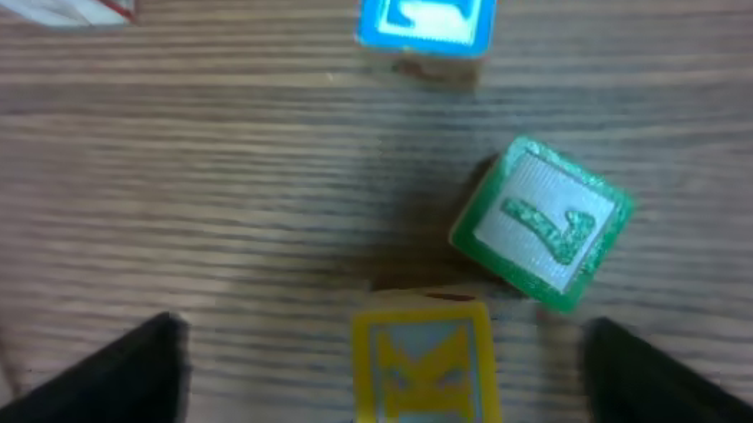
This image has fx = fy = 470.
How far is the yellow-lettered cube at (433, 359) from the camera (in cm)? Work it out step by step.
Actual span ~ 3.0 cm
Edges: (352, 359), (494, 359)
Span in pixels = 494 - 352 = 142 px
Distance = focal length * actual span / span in pixels = 470 * 3.0 / 142 = 9.9 cm
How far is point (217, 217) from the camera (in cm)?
13.9
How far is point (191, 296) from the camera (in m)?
0.137
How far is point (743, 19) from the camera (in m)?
0.127
